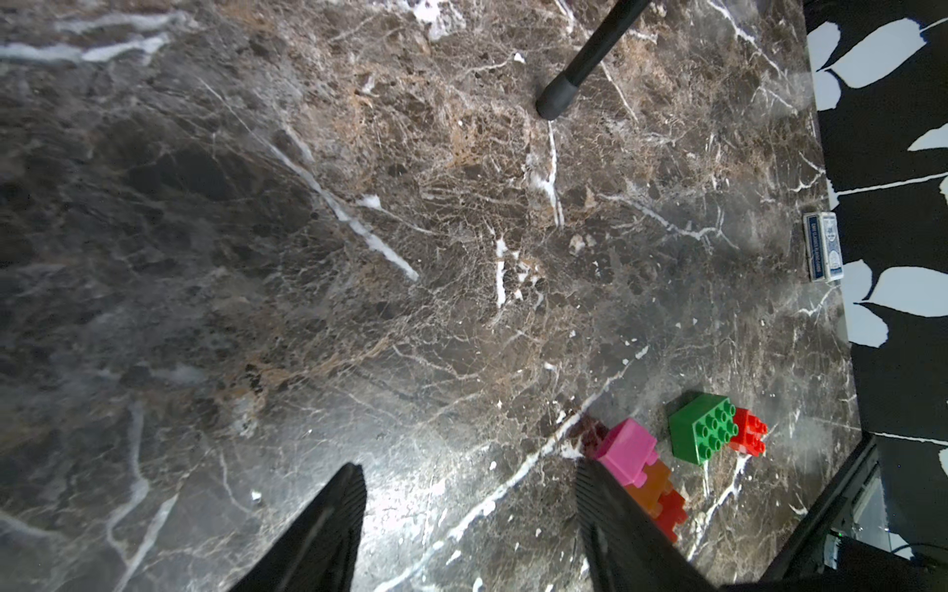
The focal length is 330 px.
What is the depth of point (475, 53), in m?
0.202
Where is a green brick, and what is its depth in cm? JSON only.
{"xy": [702, 426], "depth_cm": 26.0}
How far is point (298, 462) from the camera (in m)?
0.140
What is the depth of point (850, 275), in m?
0.587
